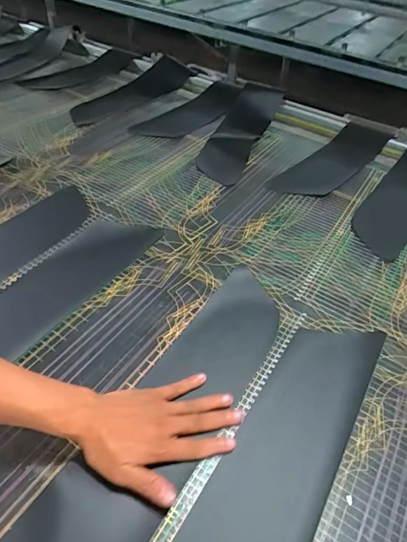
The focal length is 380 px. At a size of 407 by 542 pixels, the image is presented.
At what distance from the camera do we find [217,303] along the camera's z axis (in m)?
0.581

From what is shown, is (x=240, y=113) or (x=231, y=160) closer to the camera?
(x=231, y=160)

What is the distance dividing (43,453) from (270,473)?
252 mm

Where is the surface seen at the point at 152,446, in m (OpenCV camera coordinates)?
(-0.055, 0.186, 0.407)

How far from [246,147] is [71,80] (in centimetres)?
68.3

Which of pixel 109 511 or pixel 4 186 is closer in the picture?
pixel 109 511

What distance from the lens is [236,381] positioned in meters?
0.494

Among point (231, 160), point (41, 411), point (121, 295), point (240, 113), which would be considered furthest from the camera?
point (240, 113)

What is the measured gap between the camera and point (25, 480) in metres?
0.402

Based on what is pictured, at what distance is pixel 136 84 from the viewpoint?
1.263 metres

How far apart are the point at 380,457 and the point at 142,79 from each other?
1249mm

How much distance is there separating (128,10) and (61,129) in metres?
1.600

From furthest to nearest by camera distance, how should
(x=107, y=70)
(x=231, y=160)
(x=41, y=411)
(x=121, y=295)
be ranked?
(x=107, y=70) → (x=231, y=160) → (x=121, y=295) → (x=41, y=411)

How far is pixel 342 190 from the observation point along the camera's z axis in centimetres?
84.8

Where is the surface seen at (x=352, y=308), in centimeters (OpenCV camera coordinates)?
(23.4, 5.9, 59.9)

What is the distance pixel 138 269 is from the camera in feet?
2.060

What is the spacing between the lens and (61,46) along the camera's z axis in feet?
4.344

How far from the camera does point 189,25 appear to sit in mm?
2062

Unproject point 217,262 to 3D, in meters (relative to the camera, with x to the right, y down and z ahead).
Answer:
(0.023, -0.015, 0.657)

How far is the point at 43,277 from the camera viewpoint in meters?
0.608

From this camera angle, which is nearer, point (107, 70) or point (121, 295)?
point (121, 295)

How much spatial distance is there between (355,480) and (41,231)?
0.608 metres

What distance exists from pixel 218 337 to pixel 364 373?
199mm
